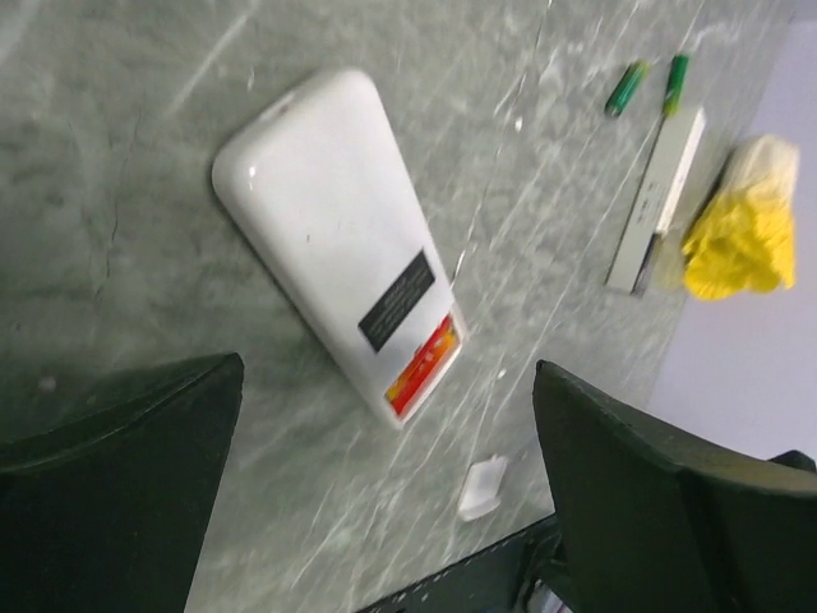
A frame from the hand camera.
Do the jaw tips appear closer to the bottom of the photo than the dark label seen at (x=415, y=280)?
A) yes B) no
A
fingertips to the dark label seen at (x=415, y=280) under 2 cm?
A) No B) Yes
A
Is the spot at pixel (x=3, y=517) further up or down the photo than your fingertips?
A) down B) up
A
